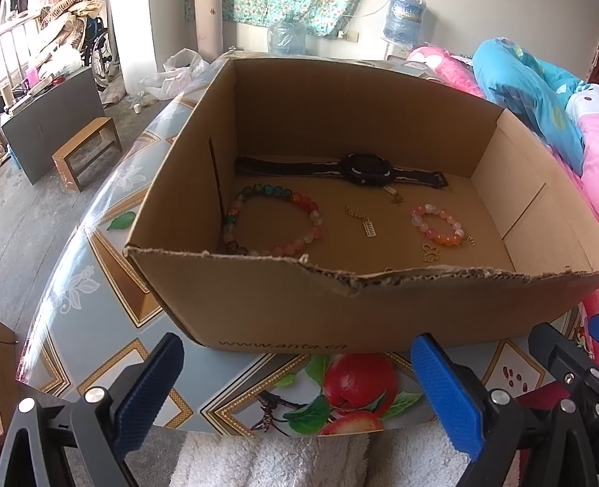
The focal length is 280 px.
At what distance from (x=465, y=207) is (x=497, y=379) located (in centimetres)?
18.9

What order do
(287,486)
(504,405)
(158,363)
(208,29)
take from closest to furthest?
1. (504,405)
2. (158,363)
3. (287,486)
4. (208,29)

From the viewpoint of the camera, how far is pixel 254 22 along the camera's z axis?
1.578 meters

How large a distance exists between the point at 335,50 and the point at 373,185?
207.2 centimetres

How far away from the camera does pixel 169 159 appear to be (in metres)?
0.119

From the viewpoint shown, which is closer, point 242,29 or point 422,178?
point 422,178

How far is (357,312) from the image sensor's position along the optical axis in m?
0.116

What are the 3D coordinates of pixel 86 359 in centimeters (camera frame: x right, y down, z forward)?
(-15.7, 8.2, 15.0)

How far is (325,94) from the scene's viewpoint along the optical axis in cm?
24.5

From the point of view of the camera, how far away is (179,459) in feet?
0.504

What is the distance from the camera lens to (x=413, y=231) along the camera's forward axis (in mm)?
249

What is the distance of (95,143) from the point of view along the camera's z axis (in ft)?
3.428

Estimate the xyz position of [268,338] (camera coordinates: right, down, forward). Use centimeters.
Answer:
(-1.7, 5.1, 14.6)

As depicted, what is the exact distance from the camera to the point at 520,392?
15.7 centimetres

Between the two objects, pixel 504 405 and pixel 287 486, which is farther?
pixel 287 486

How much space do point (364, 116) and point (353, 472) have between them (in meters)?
0.333

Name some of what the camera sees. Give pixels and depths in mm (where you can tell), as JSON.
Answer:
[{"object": "open cardboard box", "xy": [294, 314], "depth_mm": 118}, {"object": "black watch", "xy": [365, 170], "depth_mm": 277}, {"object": "large multicoloured bead bracelet", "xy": [274, 220]}, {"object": "gold butterfly charm", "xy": [430, 254], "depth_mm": 235}, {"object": "small tag", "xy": [365, 224], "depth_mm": 247}, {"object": "table", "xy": [66, 282], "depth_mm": 184}]

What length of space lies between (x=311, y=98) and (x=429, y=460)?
1.121ft
